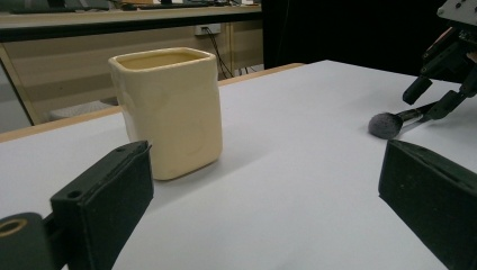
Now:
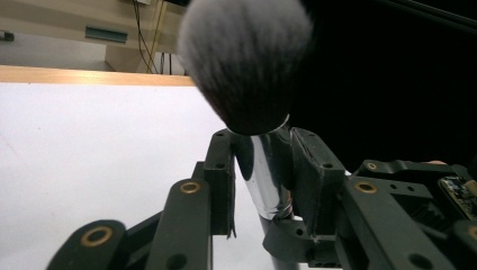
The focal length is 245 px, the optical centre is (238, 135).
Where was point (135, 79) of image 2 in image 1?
[251, 76]
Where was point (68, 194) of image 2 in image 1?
[269, 131]
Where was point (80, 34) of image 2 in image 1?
hidden
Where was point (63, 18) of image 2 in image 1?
hidden
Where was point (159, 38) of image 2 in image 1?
[234, 58]
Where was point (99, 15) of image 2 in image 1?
hidden
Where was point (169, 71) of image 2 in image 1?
hidden
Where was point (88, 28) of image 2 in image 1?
hidden
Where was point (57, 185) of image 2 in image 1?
[260, 129]
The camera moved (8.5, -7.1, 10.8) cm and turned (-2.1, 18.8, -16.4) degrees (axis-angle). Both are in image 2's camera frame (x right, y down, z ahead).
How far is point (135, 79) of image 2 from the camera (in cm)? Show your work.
Match in image 1: (251, 76)
Lens distortion: small
With the camera's turn undone = (251, 76) rotated by (2.1, -18.8, 16.4) degrees = (188, 59)
Disparity in x = 188 - 135 = 53 px
Pixels from centre = 188 - 238 = -50 px
Depth = (focal length * move right - pixels from centre * move ahead) / disparity = (245 * 8.5 - (-50) * 10.8) / 53 = (2082.5 - (-540)) / 53 = 2622.5 / 53 = 49.5 cm
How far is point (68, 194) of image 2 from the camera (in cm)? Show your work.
Match in image 1: (269, 131)
Lens distortion: small
With the camera's turn undone = (269, 131) rotated by (2.1, -18.8, 16.4) degrees = (190, 119)
Disparity in x = 190 - 68 = 122 px
Pixels from centre = 190 - 238 = -48 px
Depth = (focal length * move right - pixels from centre * move ahead) / disparity = (245 * 8.5 - (-48) * 10.8) / 122 = (2082.5 - (-518.4)) / 122 = 2600.9 / 122 = 21.3 cm
